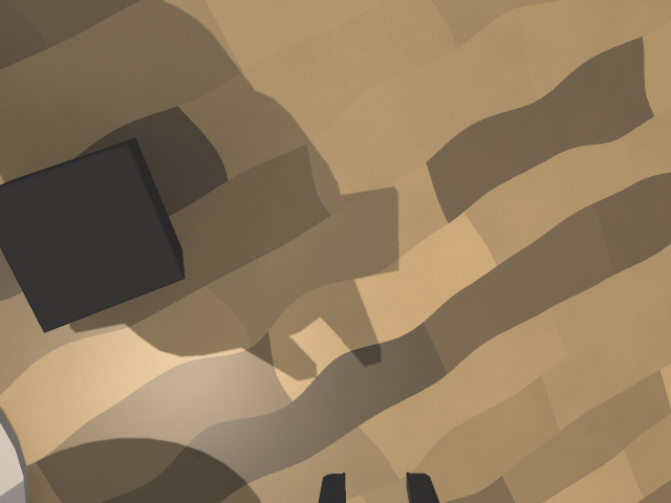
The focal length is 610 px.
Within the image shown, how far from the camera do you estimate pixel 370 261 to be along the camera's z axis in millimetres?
177

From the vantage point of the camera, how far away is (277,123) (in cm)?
16.1

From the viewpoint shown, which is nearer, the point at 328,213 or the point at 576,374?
the point at 328,213

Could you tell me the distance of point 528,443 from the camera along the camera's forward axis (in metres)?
0.206

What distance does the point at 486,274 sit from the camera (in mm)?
188

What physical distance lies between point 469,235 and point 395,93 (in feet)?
0.156

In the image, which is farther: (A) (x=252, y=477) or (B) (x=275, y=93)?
(A) (x=252, y=477)

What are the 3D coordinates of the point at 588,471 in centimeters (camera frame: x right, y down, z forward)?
(8.9, 7.8, 21.5)

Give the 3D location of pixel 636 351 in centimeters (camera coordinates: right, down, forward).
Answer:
(10.3, 3.4, 20.9)

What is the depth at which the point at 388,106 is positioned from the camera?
168 millimetres

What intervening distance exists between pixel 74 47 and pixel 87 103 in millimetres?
13

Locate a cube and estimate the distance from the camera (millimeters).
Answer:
[88,235], 126 millimeters

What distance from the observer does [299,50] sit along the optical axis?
0.521ft

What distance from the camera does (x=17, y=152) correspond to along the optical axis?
14.7 cm

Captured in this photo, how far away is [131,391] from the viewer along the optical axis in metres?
0.167

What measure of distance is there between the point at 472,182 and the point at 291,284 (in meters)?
0.061

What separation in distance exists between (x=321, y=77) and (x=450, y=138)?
41 mm
